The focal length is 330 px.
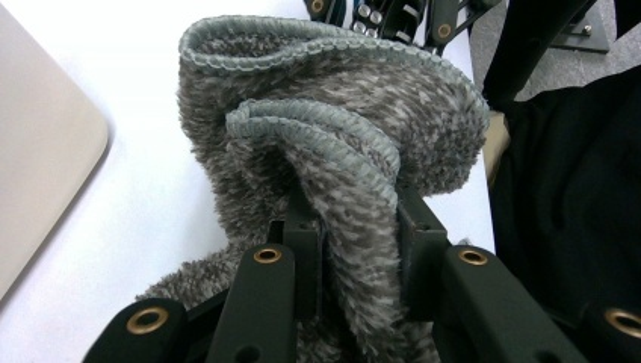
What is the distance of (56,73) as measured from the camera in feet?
0.641

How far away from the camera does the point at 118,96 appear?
266mm

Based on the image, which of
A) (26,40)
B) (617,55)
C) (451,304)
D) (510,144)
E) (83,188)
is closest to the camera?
(451,304)

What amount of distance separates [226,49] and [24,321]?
233 mm

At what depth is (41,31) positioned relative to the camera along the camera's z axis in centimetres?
28.6

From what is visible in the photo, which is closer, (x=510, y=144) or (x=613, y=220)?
(x=613, y=220)

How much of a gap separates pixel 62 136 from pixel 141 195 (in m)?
0.060

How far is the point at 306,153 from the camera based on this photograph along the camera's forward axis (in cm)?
8.0

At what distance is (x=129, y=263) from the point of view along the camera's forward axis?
0.219 meters

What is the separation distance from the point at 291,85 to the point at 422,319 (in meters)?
0.069

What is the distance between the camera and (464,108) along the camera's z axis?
0.089 meters

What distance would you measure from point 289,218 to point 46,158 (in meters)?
0.201

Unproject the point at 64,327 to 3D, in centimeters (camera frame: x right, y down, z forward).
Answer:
(-16.0, 9.1, 20.3)

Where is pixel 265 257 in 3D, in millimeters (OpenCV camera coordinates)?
(-12, 17, 72)

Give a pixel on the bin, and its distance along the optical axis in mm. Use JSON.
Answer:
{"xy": [38, 174], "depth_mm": 198}

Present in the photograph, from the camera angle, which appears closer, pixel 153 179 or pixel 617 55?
pixel 153 179

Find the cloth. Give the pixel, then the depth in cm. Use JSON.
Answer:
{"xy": [340, 114], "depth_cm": 8.1}

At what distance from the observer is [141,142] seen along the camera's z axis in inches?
9.90

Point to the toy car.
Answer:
(393,18)

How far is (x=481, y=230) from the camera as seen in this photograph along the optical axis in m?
0.232
